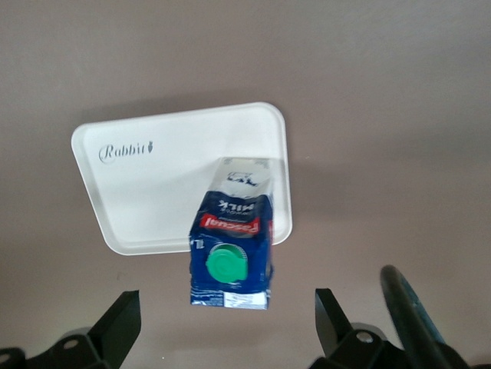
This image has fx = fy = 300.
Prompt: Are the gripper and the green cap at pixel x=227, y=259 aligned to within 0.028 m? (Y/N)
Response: Y

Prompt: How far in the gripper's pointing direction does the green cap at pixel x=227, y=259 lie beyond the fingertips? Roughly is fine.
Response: 8 cm

